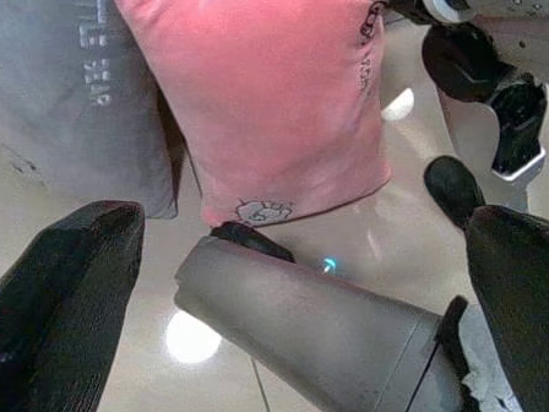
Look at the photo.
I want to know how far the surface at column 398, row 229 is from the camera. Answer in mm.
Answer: Roughly 723 millimeters
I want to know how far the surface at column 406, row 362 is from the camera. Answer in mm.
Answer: Roughly 227 millimeters
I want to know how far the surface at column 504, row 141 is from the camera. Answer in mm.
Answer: Roughly 484 millimeters
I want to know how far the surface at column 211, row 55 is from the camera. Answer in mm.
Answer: Roughly 442 millimeters
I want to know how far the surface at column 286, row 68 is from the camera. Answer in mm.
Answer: Roughly 456 millimeters
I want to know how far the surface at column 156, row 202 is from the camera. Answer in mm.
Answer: Roughly 667 millimeters
